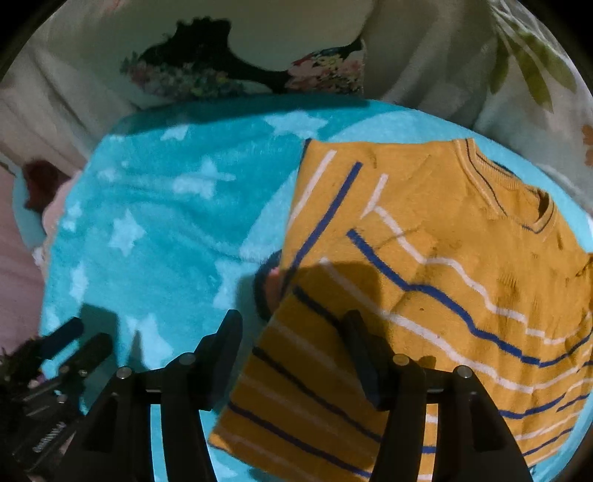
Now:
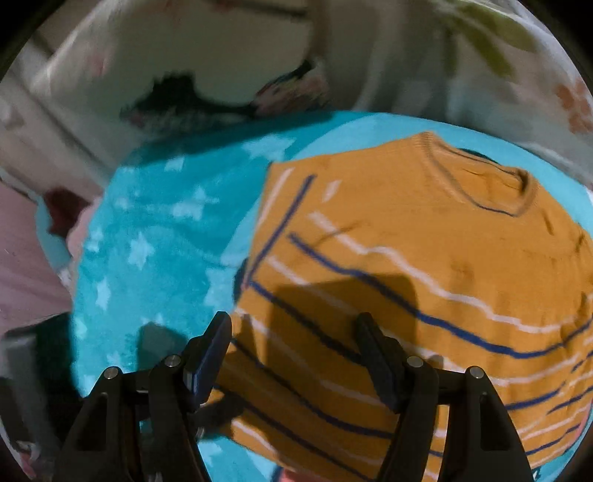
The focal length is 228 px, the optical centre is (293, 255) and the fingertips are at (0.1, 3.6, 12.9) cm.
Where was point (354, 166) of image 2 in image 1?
[401, 159]
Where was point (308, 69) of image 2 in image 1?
[355, 49]
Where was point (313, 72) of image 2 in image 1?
[357, 54]
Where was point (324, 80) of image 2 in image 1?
[362, 65]
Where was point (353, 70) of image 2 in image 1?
[390, 61]
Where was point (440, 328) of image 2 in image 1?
[489, 341]
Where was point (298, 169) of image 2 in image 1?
[342, 153]
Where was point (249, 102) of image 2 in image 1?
[283, 70]
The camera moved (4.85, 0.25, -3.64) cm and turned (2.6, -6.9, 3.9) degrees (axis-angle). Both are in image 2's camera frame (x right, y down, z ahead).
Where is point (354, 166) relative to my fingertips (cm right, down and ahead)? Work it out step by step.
In image 1: (401, 159)
Lens distortion: too large to triangulate
Depth ≈ 19.4 cm
Right of the camera ≈ 5.6 cm
Down from the camera ≈ -8.2 cm
From the fingertips = (right, down, depth) − fingertips = (5.6, -8.2, 19.4) − (0.1, 3.6, 12.9) = (5.5, -11.8, 6.5) cm
Between the fingers? no
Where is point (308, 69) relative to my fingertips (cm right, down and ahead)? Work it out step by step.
In image 1: (355, 49)
Lens distortion: too large to triangulate
Depth ≈ 17.1 cm
Right of the camera ≈ 1.5 cm
Down from the camera ≈ -18.4 cm
From the fingertips = (right, down, depth) − fingertips = (1.5, -18.4, 17.1) − (0.1, 3.6, 12.9) = (1.4, -22.0, 4.2) cm
Between the fingers? no
